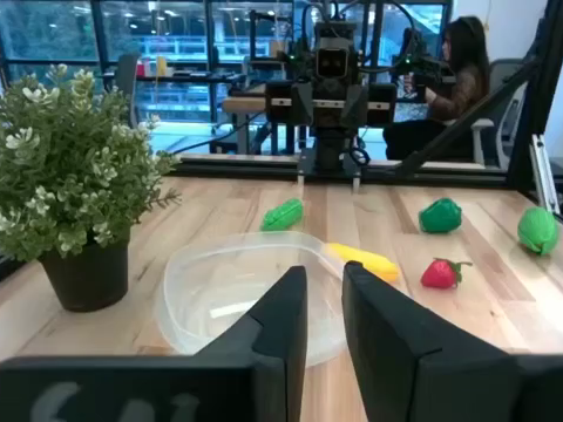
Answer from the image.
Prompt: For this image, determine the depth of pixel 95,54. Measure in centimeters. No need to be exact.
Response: Maybe 346 cm.

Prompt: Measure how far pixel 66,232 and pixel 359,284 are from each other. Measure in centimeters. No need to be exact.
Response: Looks like 26 cm.

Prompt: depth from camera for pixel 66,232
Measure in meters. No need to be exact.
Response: That's 0.28 m.

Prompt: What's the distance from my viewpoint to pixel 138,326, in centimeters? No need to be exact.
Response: Maybe 36 cm.

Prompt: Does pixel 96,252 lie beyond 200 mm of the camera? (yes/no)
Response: yes

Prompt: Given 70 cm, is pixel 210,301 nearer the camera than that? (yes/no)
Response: yes

